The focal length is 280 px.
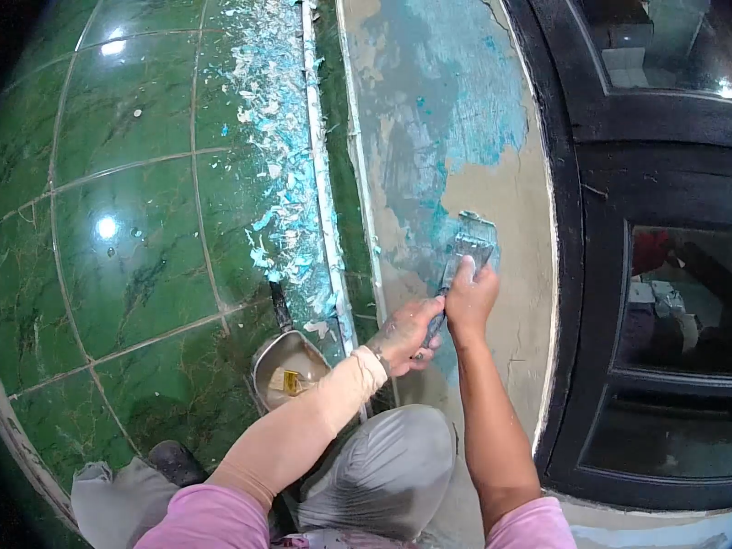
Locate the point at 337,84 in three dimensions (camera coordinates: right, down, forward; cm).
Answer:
(-7.2, -42.2, 52.3)

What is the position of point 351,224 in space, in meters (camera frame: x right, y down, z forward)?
(-0.032, -0.109, 0.615)

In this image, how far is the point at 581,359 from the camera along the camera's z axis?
32.5 cm

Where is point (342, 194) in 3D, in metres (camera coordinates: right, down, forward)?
(-0.054, -0.180, 0.618)

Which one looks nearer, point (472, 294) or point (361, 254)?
point (472, 294)

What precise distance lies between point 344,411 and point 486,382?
182mm

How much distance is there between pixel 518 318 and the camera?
37.8 cm

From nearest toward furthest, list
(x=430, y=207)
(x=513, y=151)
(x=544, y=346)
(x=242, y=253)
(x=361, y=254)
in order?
(x=513, y=151) → (x=544, y=346) → (x=430, y=207) → (x=242, y=253) → (x=361, y=254)

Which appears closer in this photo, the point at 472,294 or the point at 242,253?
the point at 472,294

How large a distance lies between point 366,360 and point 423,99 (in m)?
0.407

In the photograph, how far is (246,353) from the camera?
521 mm

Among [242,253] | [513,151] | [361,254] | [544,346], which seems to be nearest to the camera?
[513,151]

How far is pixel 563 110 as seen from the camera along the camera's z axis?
25.5 centimetres

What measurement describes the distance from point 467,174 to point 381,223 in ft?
0.693

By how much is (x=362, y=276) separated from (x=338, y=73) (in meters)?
0.470

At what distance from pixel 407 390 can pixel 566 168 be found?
571 millimetres

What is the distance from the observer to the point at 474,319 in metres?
0.343

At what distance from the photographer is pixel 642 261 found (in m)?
1.684

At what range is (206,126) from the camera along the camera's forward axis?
424mm

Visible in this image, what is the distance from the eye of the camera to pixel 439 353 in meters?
0.530

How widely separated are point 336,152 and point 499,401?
0.578 m

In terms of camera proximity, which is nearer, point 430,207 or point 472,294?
point 472,294

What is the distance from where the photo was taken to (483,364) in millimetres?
327
